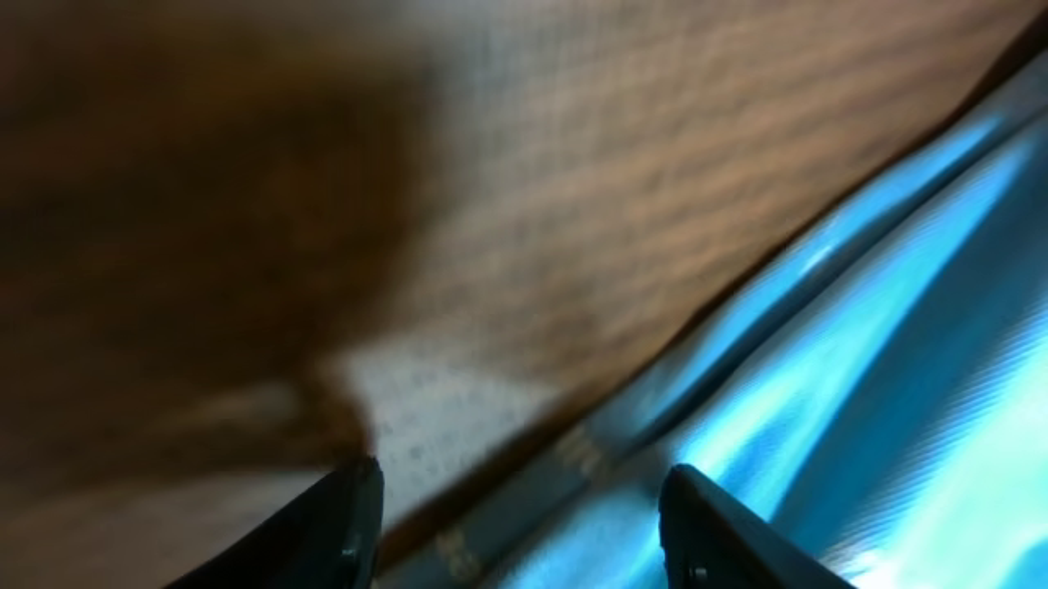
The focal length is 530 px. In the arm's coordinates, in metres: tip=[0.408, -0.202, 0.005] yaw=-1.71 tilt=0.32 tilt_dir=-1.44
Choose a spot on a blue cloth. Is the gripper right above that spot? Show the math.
Blue cloth: at (845, 398)
Spot straight below the gripper: (502, 442)
Error right in the image ≈ 0.078 m
Error up in the image ≈ 0.002 m
Image right, in the arm's axes = (cos(yaw), sin(yaw)) = (cos(-1.71), sin(-1.71)) = (-0.139, -0.990)
Image up, in the arm's axes = (-sin(yaw), cos(yaw)) = (0.990, -0.139)
Move = error right × image right + error up × image up = 0.078 × (-0.139, -0.990) + 0.002 × (0.990, -0.139) = (-0.009, -0.077) m
Goal = tip + move = (0.408, -0.202) + (-0.009, -0.077) = (0.399, -0.279) m
Length of the move = √((-0.009)² + (-0.077)²) = 0.078 m
Lined up (within 0.02 m)? 0.078 ≥ 0.02, so no
